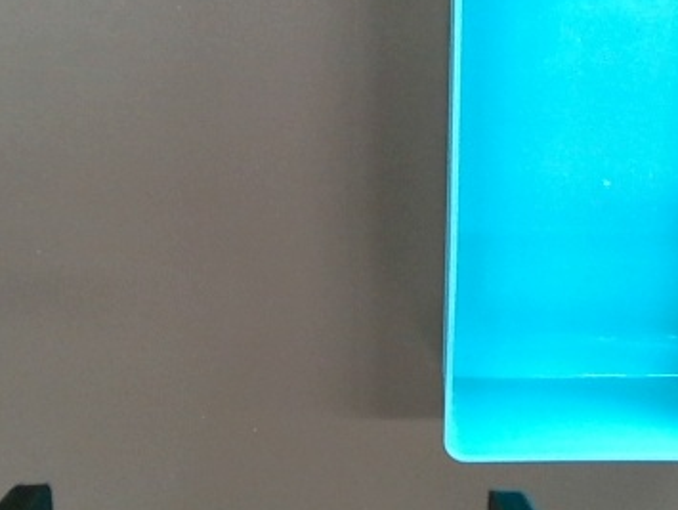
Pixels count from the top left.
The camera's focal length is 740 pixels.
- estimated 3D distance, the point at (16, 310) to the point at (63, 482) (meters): 0.15
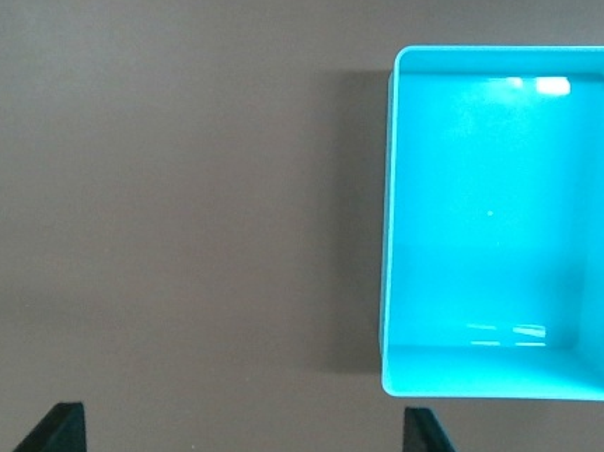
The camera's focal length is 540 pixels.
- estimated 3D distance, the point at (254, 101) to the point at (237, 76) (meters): 0.03
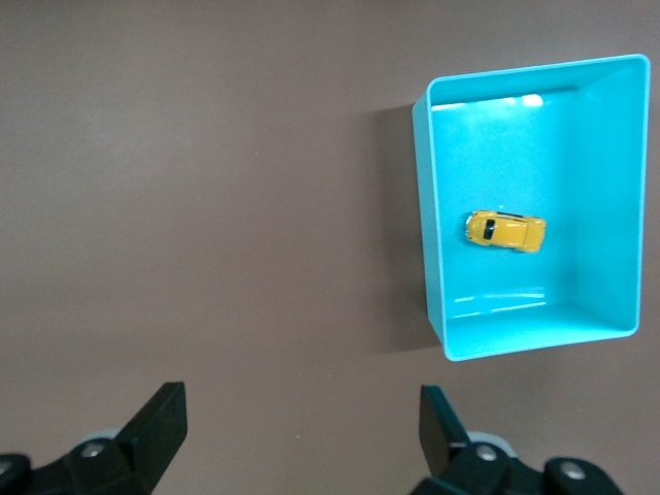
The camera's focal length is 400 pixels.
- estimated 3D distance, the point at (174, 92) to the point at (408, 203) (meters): 0.33
